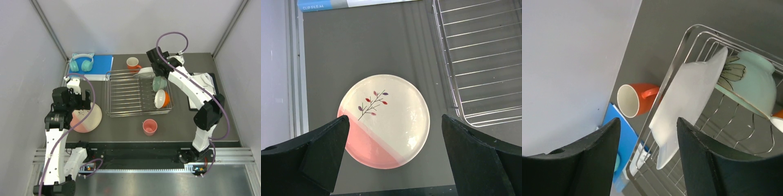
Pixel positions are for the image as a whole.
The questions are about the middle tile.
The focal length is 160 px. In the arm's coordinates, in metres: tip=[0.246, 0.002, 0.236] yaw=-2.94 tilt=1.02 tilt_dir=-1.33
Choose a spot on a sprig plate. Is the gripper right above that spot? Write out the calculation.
Sprig plate: at (383, 132)
Spot straight below the gripper: (401, 120)
Offset right in the picture ~ -0.041 m
Offset up in the picture ~ -0.027 m
Picture right, in the arm's axes = (cos(yaw), sin(yaw)) = (cos(-2.94), sin(-2.94)) = (-0.980, -0.200)
Picture up, in the arm's axes = (-sin(yaw), cos(yaw)) = (0.200, -0.980)
Move = offset right * picture right + offset up * picture up = -0.041 * (-0.980, -0.200) + (-0.027) * (0.200, -0.980) = (0.035, 0.035) m
Target = tip + move = (0.246, 0.002) + (0.035, 0.035) = (0.281, 0.037) m
Length of the move = sqrt(0.035**2 + 0.035**2) = 0.049 m
Lined up (within 0.02 m)? 0.049 >= 0.02, so no
